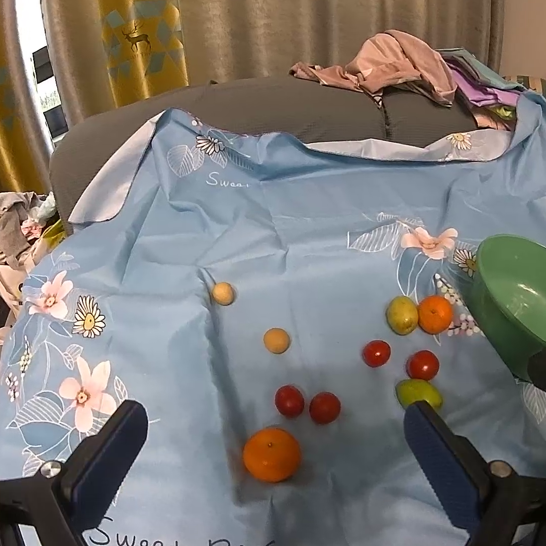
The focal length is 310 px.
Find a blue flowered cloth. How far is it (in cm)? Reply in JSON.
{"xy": [304, 228], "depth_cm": 44.5}
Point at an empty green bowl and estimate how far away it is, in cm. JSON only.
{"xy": [539, 308], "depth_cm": 32.8}
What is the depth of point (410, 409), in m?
0.104
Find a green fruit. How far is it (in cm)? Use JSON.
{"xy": [418, 391], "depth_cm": 25.1}
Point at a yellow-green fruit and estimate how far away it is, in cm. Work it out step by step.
Position in the image: (402, 314)
Edge pixels: (401, 295), (401, 335)
Apparent size = 335 - 295 = 40 px
True size: about 4.3 cm
Distance from the camera = focal length * true size / apparent size = 310 * 4.3 / 40 = 33.3 cm
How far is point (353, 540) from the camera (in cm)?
18.6
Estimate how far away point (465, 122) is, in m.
0.567
